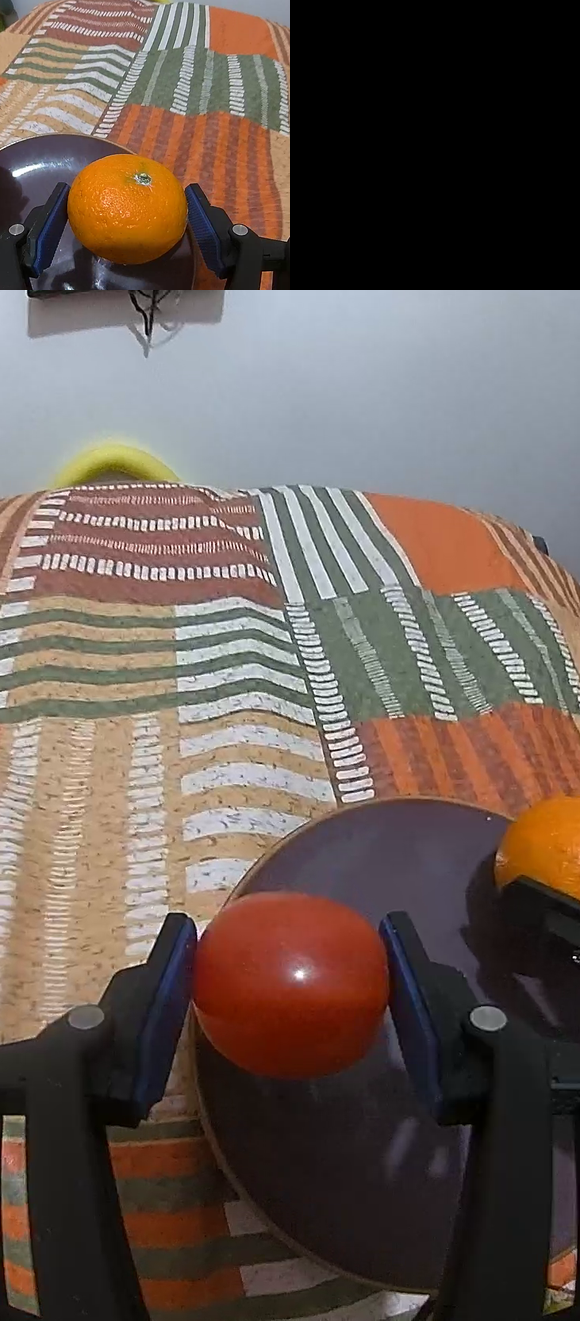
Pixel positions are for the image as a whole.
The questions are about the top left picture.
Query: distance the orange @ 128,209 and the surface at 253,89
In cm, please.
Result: 20.9 cm
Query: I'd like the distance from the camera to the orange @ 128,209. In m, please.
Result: 0.089 m
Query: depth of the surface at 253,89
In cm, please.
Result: 22.2 cm
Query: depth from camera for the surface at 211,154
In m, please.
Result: 0.184 m
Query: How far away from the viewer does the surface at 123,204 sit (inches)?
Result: 3.6 in
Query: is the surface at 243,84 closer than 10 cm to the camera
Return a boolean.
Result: False
